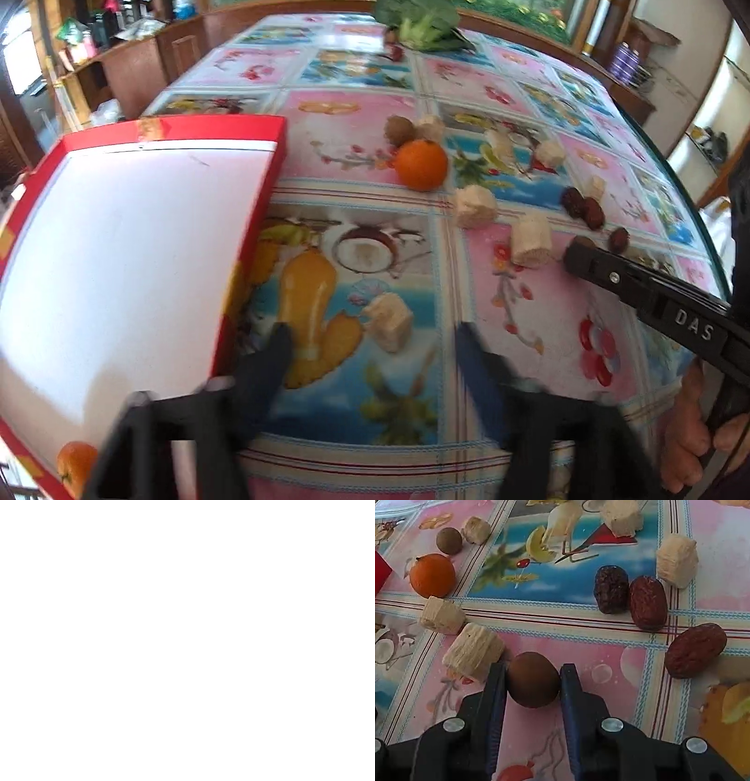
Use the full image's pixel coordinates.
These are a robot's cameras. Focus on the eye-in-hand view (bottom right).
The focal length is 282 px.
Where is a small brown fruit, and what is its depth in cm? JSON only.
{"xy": [534, 679], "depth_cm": 11.2}
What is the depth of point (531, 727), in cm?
12.1
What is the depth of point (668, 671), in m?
0.107
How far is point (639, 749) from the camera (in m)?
0.065
